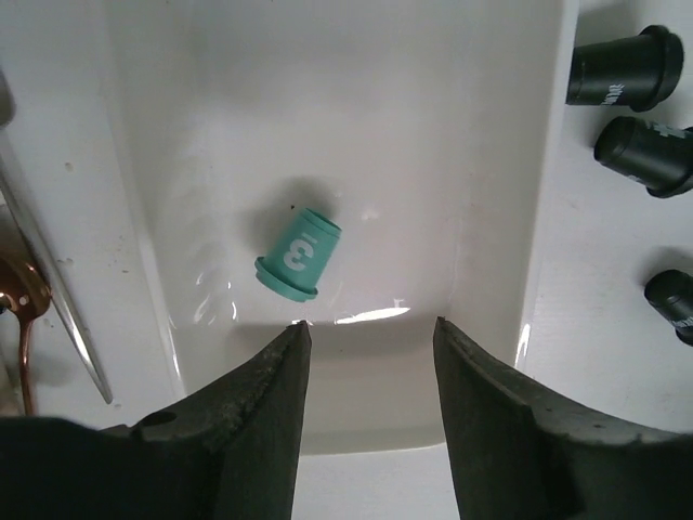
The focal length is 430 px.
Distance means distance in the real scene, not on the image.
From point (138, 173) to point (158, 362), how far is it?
149mm

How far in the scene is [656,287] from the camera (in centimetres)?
24.7

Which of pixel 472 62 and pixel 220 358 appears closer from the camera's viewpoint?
pixel 472 62

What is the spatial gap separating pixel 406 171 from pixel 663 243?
158 mm

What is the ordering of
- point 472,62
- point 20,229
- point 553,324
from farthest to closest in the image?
point 553,324 > point 20,229 > point 472,62

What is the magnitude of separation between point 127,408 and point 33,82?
20.2 cm

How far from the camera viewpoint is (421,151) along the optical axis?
215 mm

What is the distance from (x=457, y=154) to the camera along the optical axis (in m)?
0.22

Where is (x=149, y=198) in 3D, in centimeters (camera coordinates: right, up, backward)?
(-7.9, 2.5, -16.8)

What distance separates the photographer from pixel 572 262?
0.25 meters

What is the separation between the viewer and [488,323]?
0.724ft

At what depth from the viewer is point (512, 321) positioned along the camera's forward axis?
0.637ft

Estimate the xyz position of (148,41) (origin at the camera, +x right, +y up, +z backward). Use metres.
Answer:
(-0.081, 0.089, -0.171)

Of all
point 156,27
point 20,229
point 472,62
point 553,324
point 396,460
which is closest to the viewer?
point 156,27

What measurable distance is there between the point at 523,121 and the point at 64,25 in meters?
0.21

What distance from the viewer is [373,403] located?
24.3cm

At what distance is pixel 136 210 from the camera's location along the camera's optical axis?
0.529 ft

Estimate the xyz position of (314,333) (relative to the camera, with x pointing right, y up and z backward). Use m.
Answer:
(-0.020, -0.044, -0.258)

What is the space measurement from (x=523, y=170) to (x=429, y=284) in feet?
0.29

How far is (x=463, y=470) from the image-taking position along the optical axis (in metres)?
0.11

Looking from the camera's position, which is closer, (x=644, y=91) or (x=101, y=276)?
(x=644, y=91)

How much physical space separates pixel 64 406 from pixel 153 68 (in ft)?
0.77

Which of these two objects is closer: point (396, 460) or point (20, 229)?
point (20, 229)
